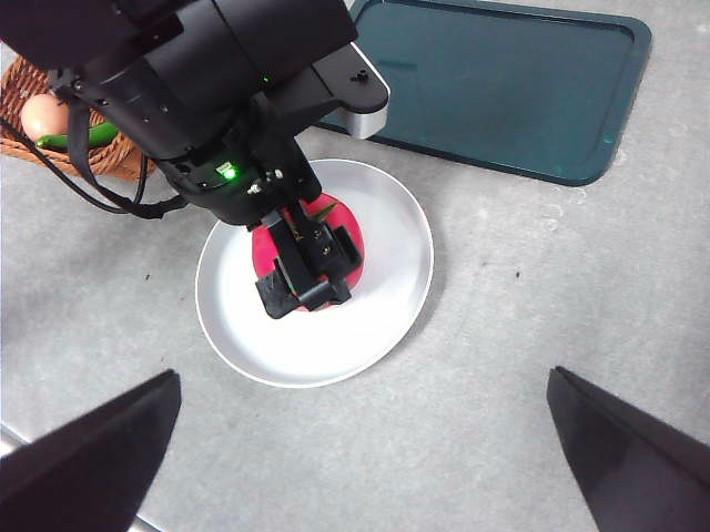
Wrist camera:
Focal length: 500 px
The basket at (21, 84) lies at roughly 0.50 metres from the camera.
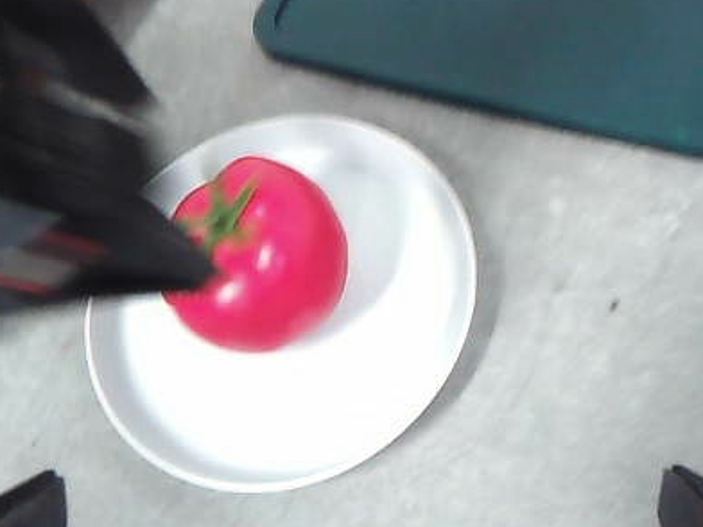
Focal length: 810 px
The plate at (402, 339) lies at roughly 0.36 metres from the camera.
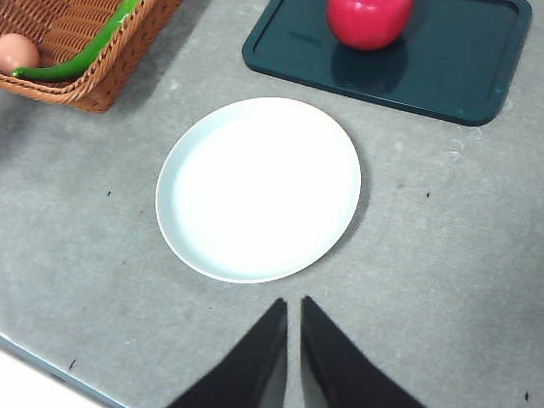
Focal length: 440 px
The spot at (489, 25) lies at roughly 0.43 metres from the camera.
